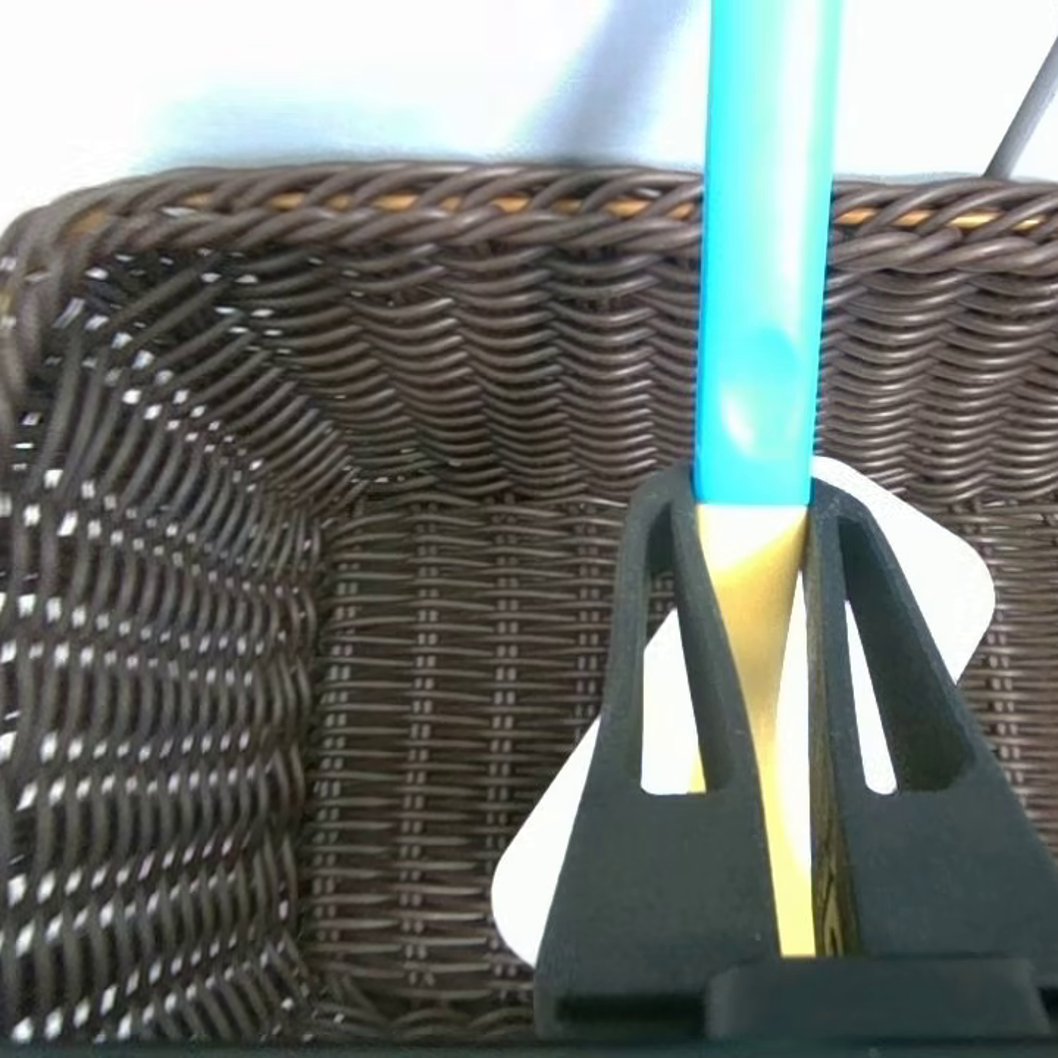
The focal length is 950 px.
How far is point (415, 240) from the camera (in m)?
0.169
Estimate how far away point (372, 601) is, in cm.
25.2
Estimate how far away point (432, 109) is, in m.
0.167
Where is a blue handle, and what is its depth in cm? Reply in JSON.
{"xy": [750, 152], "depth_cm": 10.6}
